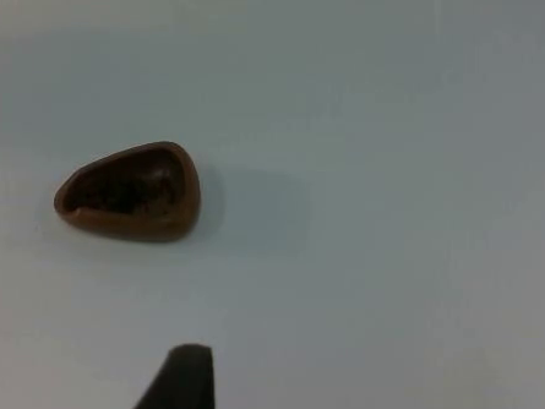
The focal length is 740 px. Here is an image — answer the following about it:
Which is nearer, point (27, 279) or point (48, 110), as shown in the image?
point (27, 279)

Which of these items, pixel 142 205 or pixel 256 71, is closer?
pixel 142 205

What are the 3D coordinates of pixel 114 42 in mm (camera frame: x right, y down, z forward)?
(-132, -136, 621)

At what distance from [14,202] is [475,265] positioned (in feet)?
1.01

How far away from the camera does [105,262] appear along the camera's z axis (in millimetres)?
473

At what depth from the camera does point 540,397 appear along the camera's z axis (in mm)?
418

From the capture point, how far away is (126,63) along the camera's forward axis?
603mm

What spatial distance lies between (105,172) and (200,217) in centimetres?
7.0

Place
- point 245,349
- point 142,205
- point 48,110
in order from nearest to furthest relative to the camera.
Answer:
point 245,349 < point 142,205 < point 48,110

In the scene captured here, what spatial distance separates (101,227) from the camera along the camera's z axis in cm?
47.0

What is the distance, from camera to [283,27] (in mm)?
635

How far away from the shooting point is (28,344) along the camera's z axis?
1.427 feet

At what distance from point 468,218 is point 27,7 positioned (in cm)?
41.8

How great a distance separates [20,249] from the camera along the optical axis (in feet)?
1.57

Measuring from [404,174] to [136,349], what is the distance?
0.22 meters

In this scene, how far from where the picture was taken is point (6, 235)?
1.598 ft

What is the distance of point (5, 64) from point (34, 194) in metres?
0.15

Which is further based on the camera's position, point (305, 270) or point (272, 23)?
point (272, 23)

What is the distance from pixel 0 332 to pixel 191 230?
132mm

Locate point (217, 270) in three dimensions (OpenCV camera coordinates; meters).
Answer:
(-0.035, 0.042, 0.471)

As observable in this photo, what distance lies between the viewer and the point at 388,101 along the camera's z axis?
1.888 feet

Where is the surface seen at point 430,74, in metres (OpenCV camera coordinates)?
(0.125, -0.104, 0.596)

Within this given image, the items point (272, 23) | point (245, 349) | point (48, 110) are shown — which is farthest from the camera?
point (272, 23)
